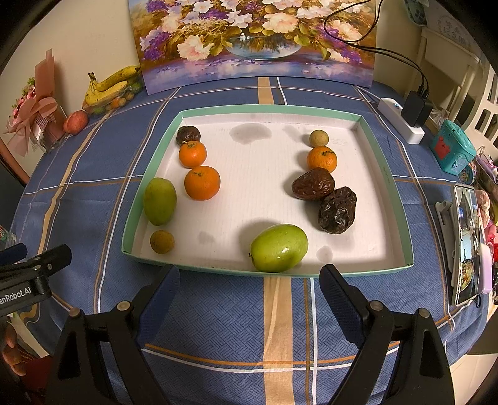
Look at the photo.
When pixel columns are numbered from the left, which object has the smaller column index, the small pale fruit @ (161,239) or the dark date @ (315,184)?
the small pale fruit

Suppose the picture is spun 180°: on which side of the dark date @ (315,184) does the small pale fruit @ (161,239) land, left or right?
right

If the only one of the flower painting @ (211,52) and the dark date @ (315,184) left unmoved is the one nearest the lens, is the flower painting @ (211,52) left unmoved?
no

